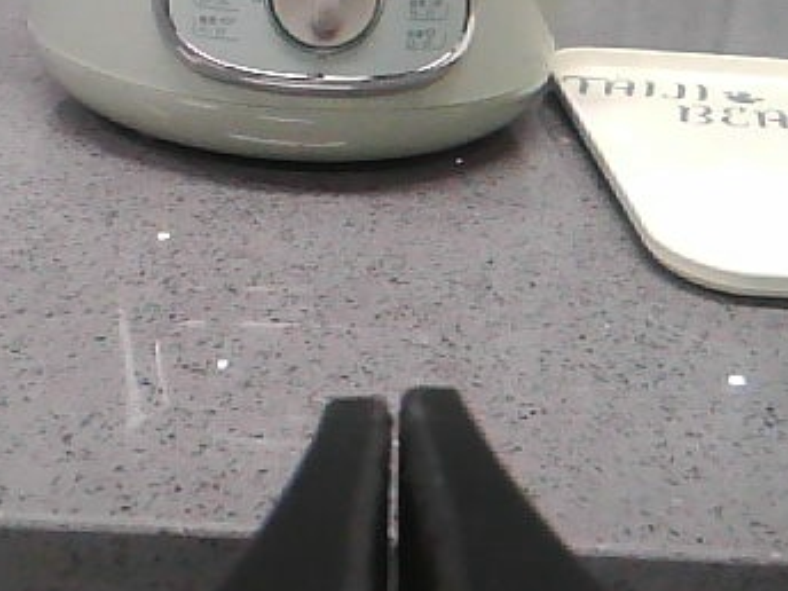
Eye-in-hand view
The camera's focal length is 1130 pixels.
1. What's the along-axis gap between the gripper tips and the tray?
A) 0.09 m
B) 0.23 m
C) 0.37 m
D) 0.14 m
C)
2. left/right distance from the fingertips to the tray
A) left 0.18 m
B) right 0.18 m
B)
